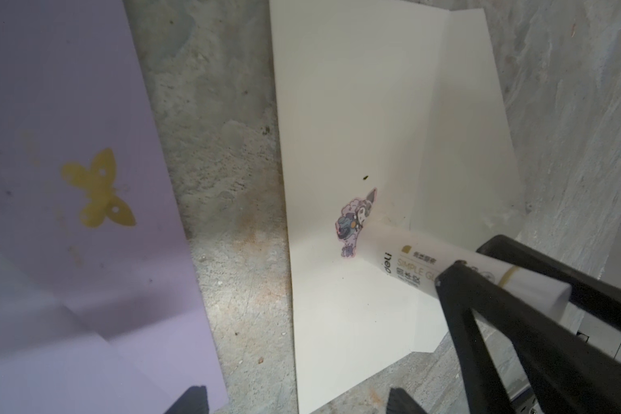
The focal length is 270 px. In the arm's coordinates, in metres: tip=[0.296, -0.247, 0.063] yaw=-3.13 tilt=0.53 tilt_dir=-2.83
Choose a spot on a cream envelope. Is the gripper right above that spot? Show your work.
Cream envelope: pixel (396, 135)
Spot straight below the gripper: (242, 319)
Error right in the picture ≈ 0.095 m
Error up in the picture ≈ 0.086 m
Picture right, in the arm's axes = (cos(yaw), sin(yaw)) = (cos(-3.13), sin(-3.13)) = (-1.000, -0.012)
Picture up, in the arm's axes = (-sin(yaw), cos(yaw)) = (0.012, -1.000)
Move = error right * picture right + error up * picture up = 0.095 * (-1.000, -0.012) + 0.086 * (0.012, -1.000) = (-0.094, -0.087) m
Goal = tip + move = (0.296, -0.247) + (-0.094, -0.087) = (0.202, -0.334) m
Length of the move = sqrt((-0.094)^2 + (-0.087)^2) = 0.128 m
Lined up (within 0.02 m)? 0.128 >= 0.02, so no
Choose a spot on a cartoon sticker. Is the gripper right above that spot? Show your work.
Cartoon sticker: pixel (356, 211)
Spot straight below the gripper: (242, 319)
Error right in the picture ≈ 0.069 m
Error up in the picture ≈ 0.046 m
Picture right, in the arm's axes = (cos(yaw), sin(yaw)) = (cos(-3.13), sin(-3.13)) = (-1.000, -0.012)
Picture up, in the arm's axes = (-sin(yaw), cos(yaw)) = (0.012, -1.000)
Move = error right * picture right + error up * picture up = 0.069 * (-1.000, -0.012) + 0.046 * (0.012, -1.000) = (-0.068, -0.047) m
Goal = tip + move = (0.296, -0.247) + (-0.068, -0.047) = (0.228, -0.294) m
Length of the move = sqrt((-0.068)^2 + (-0.047)^2) = 0.083 m
Lined up (within 0.02 m)? 0.083 >= 0.02, so no
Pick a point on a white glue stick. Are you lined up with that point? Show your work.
White glue stick: pixel (412, 256)
Spot straight below the gripper: (242, 319)
Error right in the picture ≈ 0.072 m
Error up in the picture ≈ 0.032 m
Picture right, in the arm's axes = (cos(yaw), sin(yaw)) = (cos(-3.13), sin(-3.13)) = (-1.000, -0.012)
Picture up, in the arm's axes = (-sin(yaw), cos(yaw)) = (0.012, -1.000)
Move = error right * picture right + error up * picture up = 0.072 * (-1.000, -0.012) + 0.032 * (0.012, -1.000) = (-0.072, -0.033) m
Goal = tip + move = (0.296, -0.247) + (-0.072, -0.033) = (0.224, -0.280) m
Length of the move = sqrt((-0.072)^2 + (-0.033)^2) = 0.079 m
Lined up (within 0.02 m)? 0.079 >= 0.02, so no
